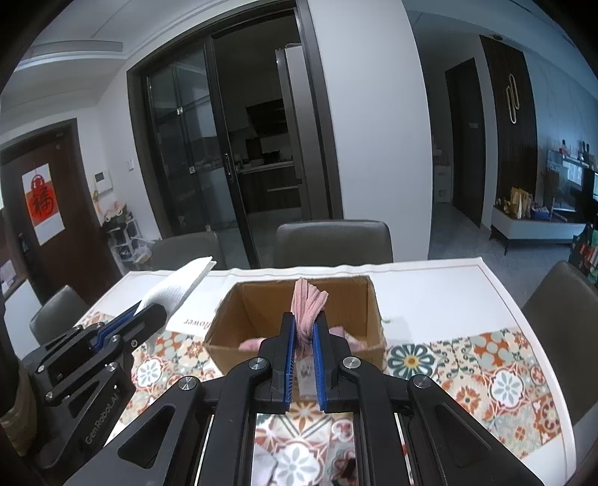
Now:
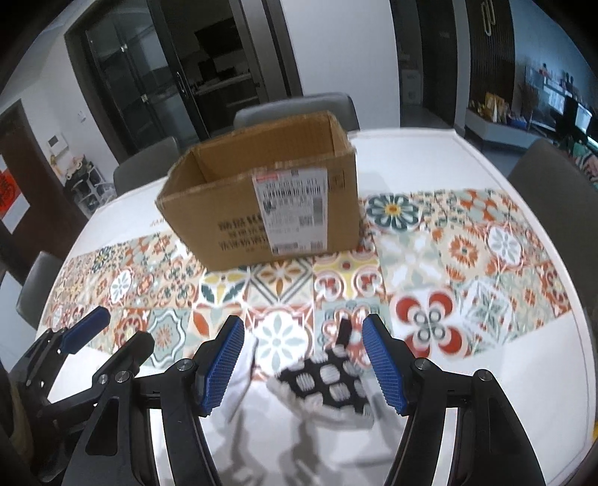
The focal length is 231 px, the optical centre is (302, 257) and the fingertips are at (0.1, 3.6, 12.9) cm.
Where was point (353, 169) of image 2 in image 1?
[381, 354]
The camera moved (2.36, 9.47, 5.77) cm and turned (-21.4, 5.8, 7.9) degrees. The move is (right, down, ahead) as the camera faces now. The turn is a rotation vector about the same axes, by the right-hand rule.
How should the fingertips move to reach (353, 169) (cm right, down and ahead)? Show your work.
Match in image 1: (381, 354)
Lens distortion: too large to triangulate
Estimated depth ≈ 21.1 cm
Right of the camera ≈ 5.0 cm
Down from the camera ≈ -8.6 cm
From the fingertips = (right, down, depth) - fingertips = (5.0, -8.6, 21.1) - (0.1, 3.6, 12.9) = (4.9, -12.2, 8.2) cm
Would the fingertips close on that exact spot? no
